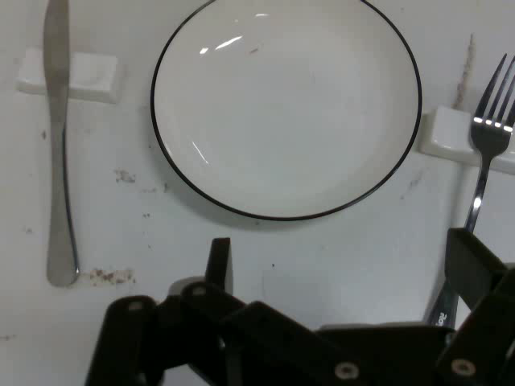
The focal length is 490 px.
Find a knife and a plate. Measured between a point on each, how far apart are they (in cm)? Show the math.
Knife: pixel (61, 263), depth ≈ 33.1 cm
Plate: pixel (286, 100), depth ≈ 36.3 cm
Difference in the image plane ≈ 19.3 cm
Depth difference = 36.3 − 33.1 = 3.2 cm
Total distance = √(difference in the image plane² + depth difference²) = √(19.3² + 3.2²) = 19.6 cm
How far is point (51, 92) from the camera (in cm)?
36.6
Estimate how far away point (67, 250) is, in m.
0.334
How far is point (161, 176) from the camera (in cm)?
35.1
